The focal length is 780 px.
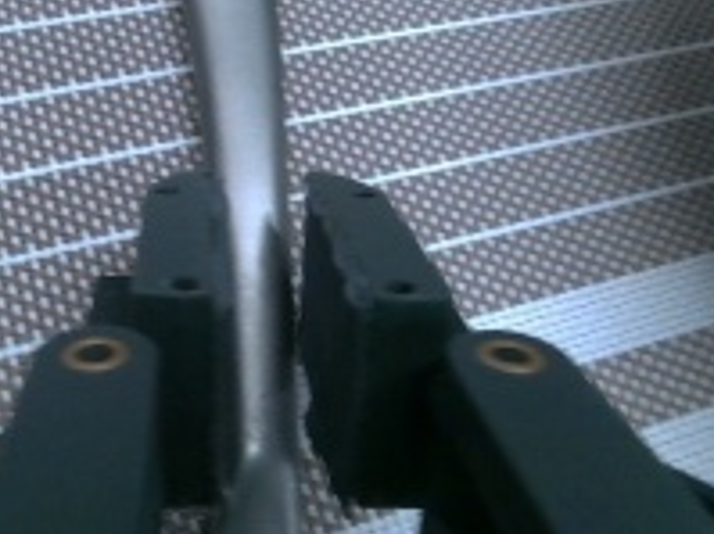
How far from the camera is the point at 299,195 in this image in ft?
0.364

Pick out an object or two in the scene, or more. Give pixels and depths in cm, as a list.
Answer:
- metal utensil [238, 105]: 10.4 cm

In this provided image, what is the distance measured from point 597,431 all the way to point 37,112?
0.290ft

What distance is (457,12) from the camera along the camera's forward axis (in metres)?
0.143

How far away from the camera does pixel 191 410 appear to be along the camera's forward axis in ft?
0.253

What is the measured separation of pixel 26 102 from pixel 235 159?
37mm

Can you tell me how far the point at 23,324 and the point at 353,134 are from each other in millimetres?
60

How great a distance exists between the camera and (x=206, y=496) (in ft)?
0.264

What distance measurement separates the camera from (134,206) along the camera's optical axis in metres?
0.112

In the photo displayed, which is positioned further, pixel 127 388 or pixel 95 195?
pixel 95 195

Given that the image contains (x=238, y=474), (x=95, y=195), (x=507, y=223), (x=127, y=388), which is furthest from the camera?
(x=507, y=223)

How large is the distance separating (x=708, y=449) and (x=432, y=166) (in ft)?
0.195

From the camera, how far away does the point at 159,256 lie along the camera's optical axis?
0.262 ft

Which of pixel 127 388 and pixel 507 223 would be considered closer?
pixel 127 388

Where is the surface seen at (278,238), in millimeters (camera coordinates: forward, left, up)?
(102, 11, 4)

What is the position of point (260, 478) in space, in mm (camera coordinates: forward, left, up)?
(91, 12, -25)

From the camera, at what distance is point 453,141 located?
0.439 ft

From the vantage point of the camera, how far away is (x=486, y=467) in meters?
0.066
